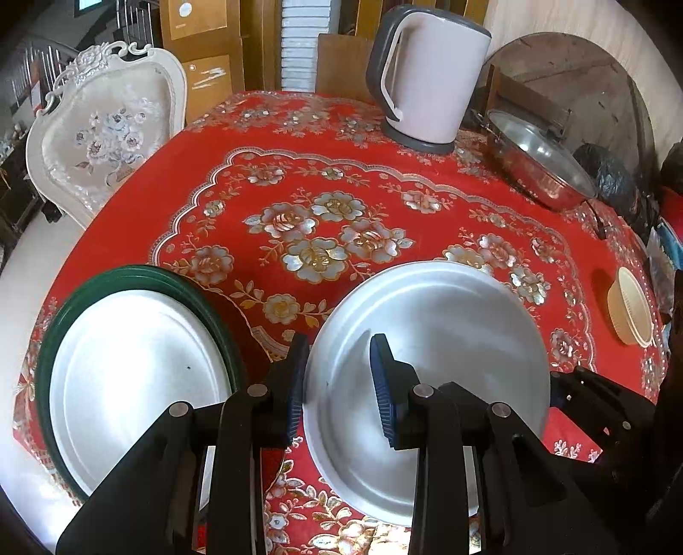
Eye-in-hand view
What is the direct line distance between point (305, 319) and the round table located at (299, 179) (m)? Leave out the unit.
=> 0.186
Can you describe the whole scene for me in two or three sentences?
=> A table draped in a red cloth with a gold and white floral pattern holds shallow silver dishes, a pale electric kettle with a dark handle, a pan with a glass lid and a small cream cup lying on its side. Black gripper jaws reach in from the bottom and right edges. An ornate white chair with floral upholstery stands behind the table on the left.
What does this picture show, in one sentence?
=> It shows black robotic grippers over a table with a red floral cloth, set with silver dishes, a kettle and a lidded pan.
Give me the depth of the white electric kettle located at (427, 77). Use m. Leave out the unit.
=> 0.283
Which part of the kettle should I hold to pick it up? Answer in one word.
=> Handle
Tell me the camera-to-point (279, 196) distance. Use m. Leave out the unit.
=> 0.293
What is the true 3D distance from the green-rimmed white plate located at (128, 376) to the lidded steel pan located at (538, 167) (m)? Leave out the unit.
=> 0.563
